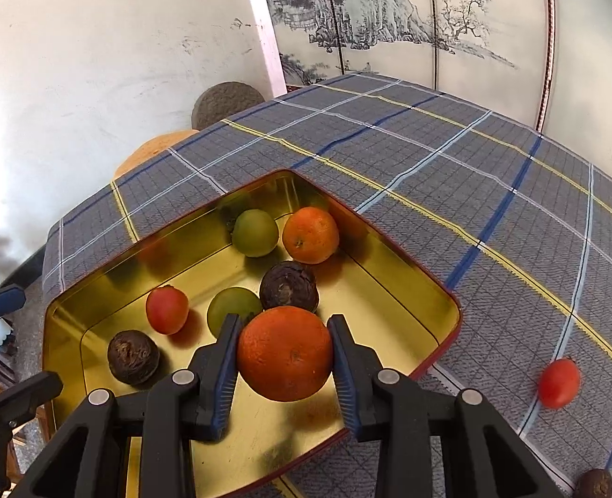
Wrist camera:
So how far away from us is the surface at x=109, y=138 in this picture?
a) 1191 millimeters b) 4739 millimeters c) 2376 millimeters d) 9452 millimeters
a) 1191 millimeters
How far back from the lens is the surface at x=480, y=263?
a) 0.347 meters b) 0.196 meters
b) 0.196 meters
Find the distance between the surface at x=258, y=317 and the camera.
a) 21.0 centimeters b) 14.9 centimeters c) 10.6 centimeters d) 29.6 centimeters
c) 10.6 centimeters
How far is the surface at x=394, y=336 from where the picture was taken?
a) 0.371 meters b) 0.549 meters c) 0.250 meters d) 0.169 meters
d) 0.169 meters
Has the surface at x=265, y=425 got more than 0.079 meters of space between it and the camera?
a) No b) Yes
b) Yes
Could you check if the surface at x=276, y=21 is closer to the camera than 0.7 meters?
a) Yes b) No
b) No
